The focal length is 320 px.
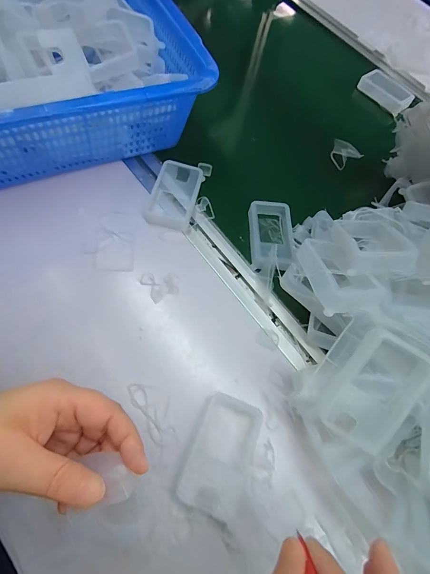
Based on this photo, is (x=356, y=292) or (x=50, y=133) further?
(x=50, y=133)

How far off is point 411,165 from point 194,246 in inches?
14.22

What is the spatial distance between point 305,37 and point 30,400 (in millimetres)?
989

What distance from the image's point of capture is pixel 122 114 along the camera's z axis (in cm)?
35.0

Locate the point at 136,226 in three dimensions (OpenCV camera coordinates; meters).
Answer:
(-0.097, -0.074, 0.392)

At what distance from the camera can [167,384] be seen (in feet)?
1.04

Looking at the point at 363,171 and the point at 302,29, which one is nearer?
the point at 302,29

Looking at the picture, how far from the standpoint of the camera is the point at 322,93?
0.92 meters

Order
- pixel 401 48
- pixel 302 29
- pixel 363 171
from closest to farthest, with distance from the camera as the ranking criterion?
pixel 401 48 < pixel 302 29 < pixel 363 171

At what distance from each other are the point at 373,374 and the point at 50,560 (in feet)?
0.99

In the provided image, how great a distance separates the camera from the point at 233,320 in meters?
0.35

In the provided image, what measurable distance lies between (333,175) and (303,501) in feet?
3.30

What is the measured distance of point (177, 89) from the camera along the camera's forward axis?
33.7cm

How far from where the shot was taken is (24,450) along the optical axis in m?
0.17

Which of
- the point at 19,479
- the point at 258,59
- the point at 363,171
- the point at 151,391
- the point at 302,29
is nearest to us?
the point at 19,479

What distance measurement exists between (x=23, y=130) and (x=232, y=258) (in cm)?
25.7

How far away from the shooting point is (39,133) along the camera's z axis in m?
0.33

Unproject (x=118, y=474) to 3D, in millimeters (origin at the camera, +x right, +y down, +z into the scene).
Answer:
(-55, 107, 182)

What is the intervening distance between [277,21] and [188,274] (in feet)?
2.61

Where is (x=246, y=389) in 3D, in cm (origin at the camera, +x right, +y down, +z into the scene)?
(3.2, 10.3, 32.1)

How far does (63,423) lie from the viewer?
192 millimetres

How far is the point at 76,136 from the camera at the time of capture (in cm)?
34.9

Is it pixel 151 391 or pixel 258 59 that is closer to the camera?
pixel 151 391
